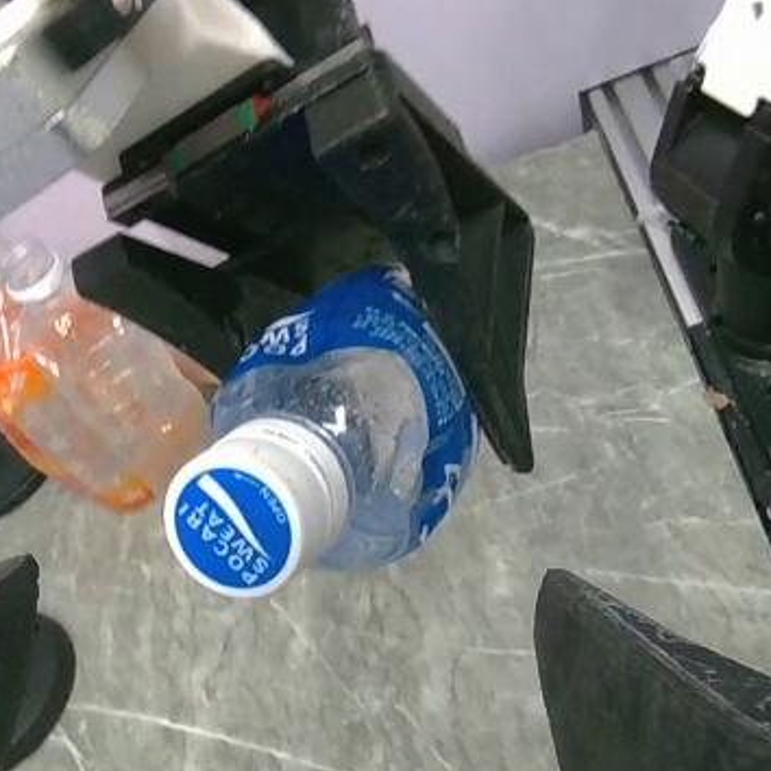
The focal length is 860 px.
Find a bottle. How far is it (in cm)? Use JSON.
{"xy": [345, 421], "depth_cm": 18.7}
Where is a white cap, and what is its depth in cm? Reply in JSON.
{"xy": [262, 504], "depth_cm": 15.6}
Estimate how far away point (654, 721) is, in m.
0.096
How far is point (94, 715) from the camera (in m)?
0.505
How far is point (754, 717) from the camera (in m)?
0.084
